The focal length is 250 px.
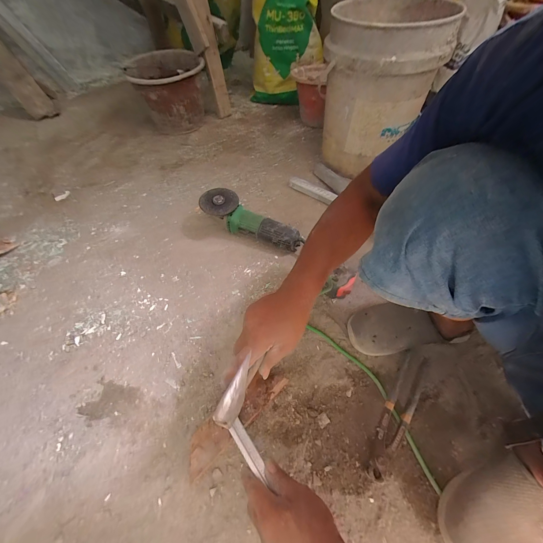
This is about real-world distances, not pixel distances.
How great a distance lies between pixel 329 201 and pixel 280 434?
0.60 metres

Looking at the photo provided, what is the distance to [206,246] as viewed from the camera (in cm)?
64.4

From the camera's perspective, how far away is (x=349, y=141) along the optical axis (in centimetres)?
70.2

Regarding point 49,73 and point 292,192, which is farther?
point 49,73

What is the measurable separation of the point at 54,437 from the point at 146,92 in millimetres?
949

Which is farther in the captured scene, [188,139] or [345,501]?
[188,139]

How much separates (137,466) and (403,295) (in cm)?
46.0

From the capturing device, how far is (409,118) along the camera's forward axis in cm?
66.0

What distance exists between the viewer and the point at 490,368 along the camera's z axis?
0.48 meters

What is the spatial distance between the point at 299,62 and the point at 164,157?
0.62 metres

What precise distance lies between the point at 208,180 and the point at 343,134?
0.43 metres

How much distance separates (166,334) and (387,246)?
44.7 cm

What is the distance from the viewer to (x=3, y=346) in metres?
0.49

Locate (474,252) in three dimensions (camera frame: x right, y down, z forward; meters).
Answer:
(0.164, -0.016, 0.200)

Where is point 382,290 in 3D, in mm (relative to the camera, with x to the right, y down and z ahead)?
(121, 20, 269)

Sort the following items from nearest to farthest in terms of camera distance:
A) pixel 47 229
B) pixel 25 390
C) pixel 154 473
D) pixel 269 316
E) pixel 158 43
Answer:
pixel 269 316
pixel 154 473
pixel 25 390
pixel 47 229
pixel 158 43

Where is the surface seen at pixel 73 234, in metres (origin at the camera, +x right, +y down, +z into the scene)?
(-0.529, -0.099, 0.659)

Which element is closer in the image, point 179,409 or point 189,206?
point 179,409

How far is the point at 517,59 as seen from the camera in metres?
0.18

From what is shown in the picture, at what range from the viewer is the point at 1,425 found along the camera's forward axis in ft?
1.35

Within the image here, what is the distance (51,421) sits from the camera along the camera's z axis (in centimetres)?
41.4

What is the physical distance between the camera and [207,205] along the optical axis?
0.61m

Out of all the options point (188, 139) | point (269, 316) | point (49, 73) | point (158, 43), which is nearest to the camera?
point (269, 316)
